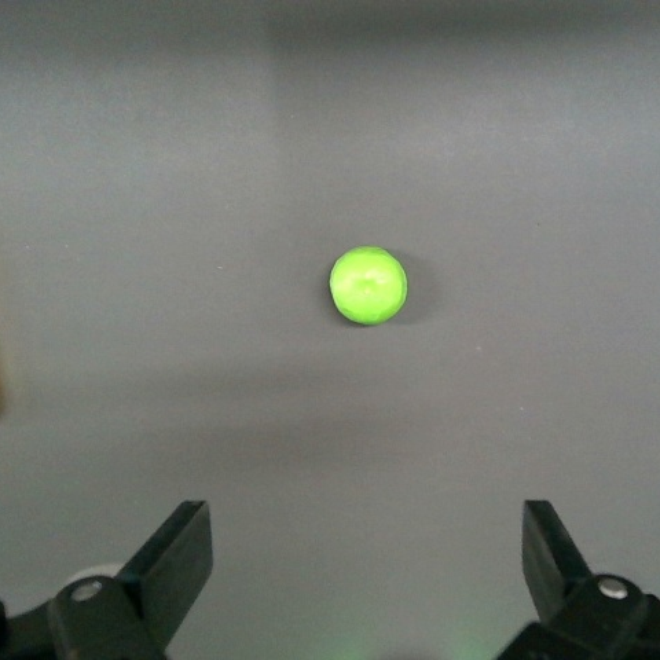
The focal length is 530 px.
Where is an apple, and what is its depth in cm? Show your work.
Location: (367, 285)
Opposite edges: (368, 246), (368, 325)
Size in pixels = 325 - 246 = 79 px
True size ≈ 7.7 cm
Depth = focal length * true size / size in pixels = 530 * 7.7 / 79 = 51.7 cm
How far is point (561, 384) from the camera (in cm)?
59.7
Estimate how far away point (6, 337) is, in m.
0.590
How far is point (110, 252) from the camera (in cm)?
56.8
